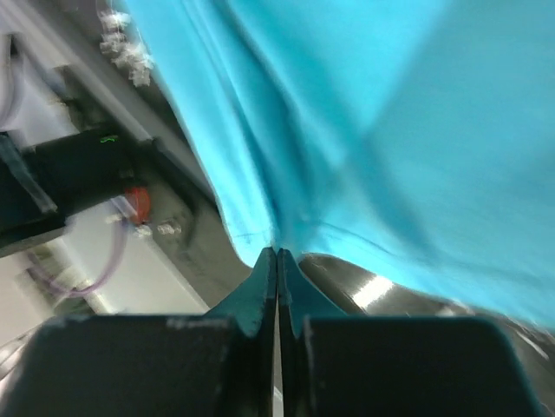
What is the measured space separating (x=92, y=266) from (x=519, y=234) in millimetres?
603

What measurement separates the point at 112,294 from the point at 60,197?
357mm

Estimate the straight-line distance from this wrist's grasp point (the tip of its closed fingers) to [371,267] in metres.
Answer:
0.058

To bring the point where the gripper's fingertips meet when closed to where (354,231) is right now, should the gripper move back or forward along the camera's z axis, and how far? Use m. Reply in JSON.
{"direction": "forward", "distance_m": 0.028}

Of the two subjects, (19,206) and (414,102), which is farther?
(19,206)

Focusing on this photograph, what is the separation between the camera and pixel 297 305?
0.280 feet

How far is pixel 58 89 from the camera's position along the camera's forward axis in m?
0.349

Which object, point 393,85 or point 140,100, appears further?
point 140,100

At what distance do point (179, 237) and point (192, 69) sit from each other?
0.515 ft

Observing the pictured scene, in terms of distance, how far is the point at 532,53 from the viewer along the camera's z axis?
4.07 inches

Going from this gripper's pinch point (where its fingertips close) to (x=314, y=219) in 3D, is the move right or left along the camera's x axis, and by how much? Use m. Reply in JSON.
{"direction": "right", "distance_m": 0.020}

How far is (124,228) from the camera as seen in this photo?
0.393m

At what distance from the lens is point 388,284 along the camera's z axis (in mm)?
180

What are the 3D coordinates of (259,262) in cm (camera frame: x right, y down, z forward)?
(-0.8, 1.8, 12.4)

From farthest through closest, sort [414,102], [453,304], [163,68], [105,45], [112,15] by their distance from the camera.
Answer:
1. [105,45]
2. [112,15]
3. [163,68]
4. [453,304]
5. [414,102]

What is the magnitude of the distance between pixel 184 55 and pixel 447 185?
157 millimetres

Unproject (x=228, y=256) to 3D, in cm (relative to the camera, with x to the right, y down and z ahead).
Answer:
(-4.1, 3.5, 26.8)

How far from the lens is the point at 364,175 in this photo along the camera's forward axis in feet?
0.524

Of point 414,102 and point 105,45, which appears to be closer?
point 414,102

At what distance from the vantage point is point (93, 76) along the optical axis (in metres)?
0.292

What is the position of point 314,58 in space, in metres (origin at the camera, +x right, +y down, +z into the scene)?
(0.015, -0.069, 0.152)

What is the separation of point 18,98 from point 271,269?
510 mm

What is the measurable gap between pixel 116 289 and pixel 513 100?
562mm

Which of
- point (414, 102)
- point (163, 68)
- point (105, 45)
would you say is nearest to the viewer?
point (414, 102)

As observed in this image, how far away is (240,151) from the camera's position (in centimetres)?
18.2

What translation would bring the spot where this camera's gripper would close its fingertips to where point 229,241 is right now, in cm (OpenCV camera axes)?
(-3.8, 0.3, 11.0)

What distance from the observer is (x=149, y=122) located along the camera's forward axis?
0.878 ft
